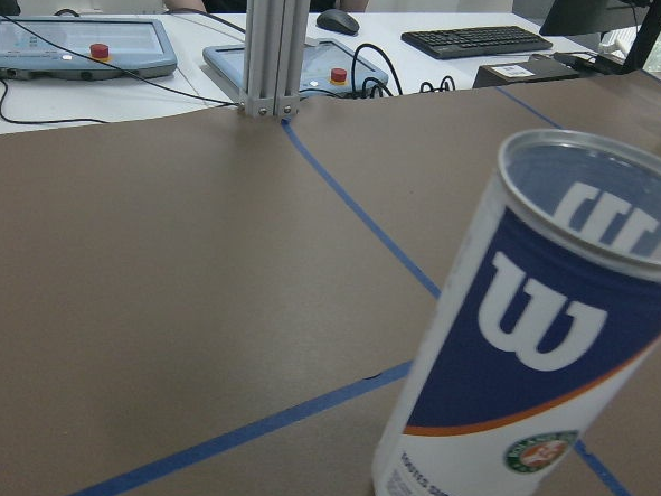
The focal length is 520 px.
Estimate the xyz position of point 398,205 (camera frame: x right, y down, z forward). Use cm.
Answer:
(6.9, -4.3, 52.4)

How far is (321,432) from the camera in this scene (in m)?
0.318

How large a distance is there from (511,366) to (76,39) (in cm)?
98.4

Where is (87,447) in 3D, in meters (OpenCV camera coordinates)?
(-0.136, 0.111, 0.291)

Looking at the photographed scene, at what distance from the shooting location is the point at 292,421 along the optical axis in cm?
32.1

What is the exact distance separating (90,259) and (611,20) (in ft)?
3.917

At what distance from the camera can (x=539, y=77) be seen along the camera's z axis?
40.32 inches

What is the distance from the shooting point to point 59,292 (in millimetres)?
374

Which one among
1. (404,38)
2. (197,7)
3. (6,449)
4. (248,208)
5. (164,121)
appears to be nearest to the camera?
(6,449)

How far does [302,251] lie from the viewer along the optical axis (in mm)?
447

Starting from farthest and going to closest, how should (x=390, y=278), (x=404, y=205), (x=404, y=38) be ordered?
(x=404, y=38), (x=404, y=205), (x=390, y=278)

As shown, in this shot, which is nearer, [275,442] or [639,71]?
[275,442]

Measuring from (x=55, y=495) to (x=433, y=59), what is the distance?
115.0cm

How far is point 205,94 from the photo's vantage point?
88.6cm

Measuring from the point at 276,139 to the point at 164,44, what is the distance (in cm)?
50.0

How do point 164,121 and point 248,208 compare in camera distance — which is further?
point 164,121

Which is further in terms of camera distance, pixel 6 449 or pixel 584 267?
pixel 6 449

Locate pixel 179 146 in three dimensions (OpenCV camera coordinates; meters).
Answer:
(-0.159, -0.107, 0.549)

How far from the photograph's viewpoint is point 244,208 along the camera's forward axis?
0.481m

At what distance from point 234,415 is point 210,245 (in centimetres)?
16.2

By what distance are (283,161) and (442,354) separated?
39.3cm

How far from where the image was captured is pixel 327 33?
1235 millimetres

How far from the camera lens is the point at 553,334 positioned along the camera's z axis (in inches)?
6.22
